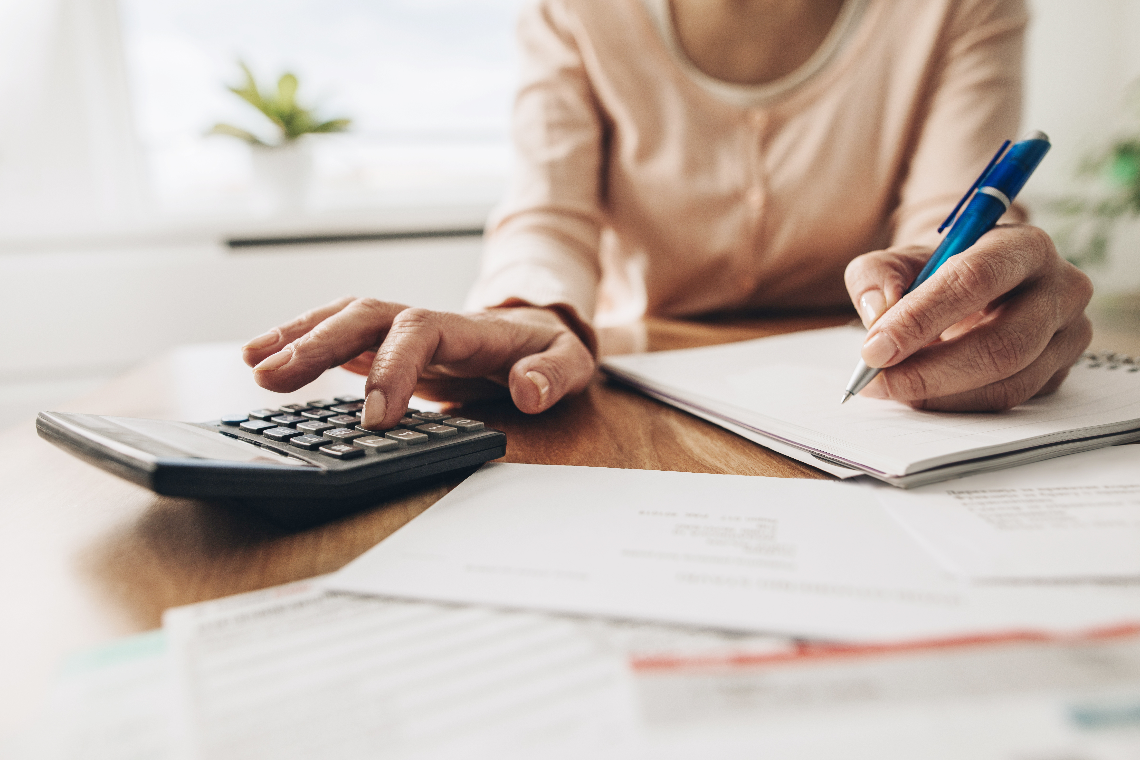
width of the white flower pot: 3.4 inches.
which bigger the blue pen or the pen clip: The blue pen.
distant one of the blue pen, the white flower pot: The white flower pot.
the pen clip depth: 12.6 inches.
